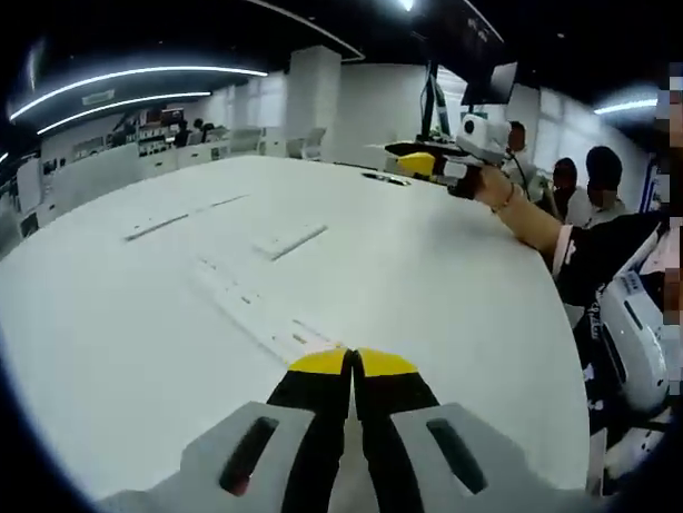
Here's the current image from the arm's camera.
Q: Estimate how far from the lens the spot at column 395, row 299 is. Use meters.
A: About 0.197 m
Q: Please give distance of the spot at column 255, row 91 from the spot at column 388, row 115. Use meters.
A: About 3.041 m
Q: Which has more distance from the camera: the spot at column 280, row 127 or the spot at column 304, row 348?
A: The spot at column 280, row 127
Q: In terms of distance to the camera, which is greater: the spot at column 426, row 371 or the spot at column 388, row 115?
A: The spot at column 388, row 115
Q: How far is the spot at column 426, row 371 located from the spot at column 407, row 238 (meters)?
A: About 0.201 m
